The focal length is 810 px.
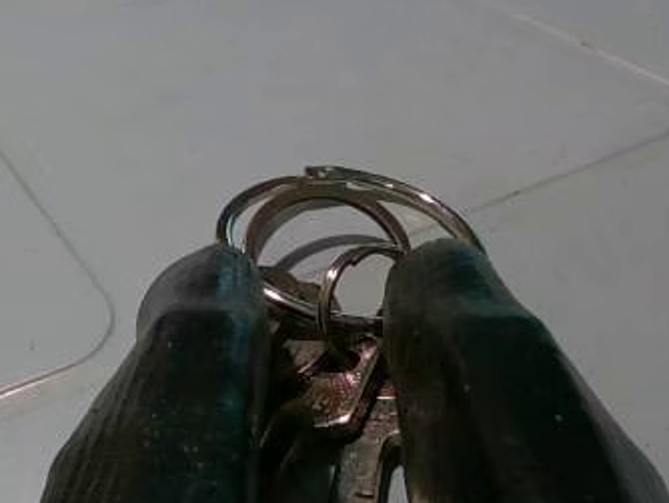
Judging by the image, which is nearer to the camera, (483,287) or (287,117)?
(483,287)

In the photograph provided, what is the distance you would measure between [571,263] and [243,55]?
0.092 meters

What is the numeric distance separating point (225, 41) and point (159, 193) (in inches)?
2.36

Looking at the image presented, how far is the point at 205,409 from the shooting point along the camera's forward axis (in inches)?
2.65

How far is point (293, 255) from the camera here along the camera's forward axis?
0.132 m

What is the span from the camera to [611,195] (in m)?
0.144

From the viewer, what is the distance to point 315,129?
0.160m

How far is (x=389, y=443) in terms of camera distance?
105 millimetres

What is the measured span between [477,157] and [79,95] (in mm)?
88

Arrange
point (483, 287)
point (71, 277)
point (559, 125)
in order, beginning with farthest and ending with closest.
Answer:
point (559, 125)
point (71, 277)
point (483, 287)

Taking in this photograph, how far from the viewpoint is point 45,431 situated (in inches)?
4.35

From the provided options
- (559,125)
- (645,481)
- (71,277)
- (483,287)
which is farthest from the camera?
(559,125)

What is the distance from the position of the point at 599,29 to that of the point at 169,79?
0.098 metres

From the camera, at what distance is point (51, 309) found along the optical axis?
0.127m

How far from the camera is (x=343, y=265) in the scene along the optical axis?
0.418ft

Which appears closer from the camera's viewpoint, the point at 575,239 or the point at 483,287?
the point at 483,287

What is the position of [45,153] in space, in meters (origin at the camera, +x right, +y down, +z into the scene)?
(-0.059, -0.020, 0.159)

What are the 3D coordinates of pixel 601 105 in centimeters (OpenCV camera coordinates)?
(5.2, -2.9, 16.5)

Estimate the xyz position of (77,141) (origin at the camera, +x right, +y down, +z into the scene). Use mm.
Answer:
(-53, -23, 161)

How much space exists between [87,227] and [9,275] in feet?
0.053

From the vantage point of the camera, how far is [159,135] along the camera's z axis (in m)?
0.162
